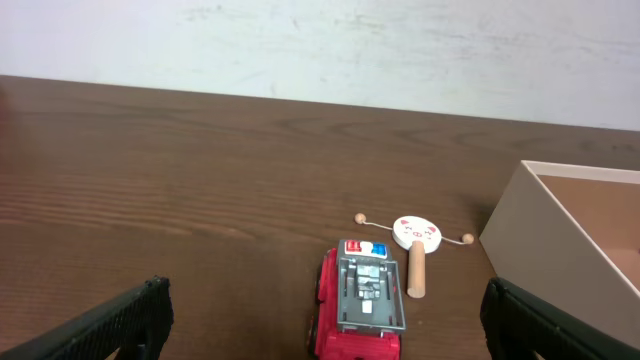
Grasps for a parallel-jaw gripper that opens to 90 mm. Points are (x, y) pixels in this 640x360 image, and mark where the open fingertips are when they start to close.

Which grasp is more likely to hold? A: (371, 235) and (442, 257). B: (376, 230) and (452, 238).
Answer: B

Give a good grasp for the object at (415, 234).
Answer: [[380, 225], [435, 270]]

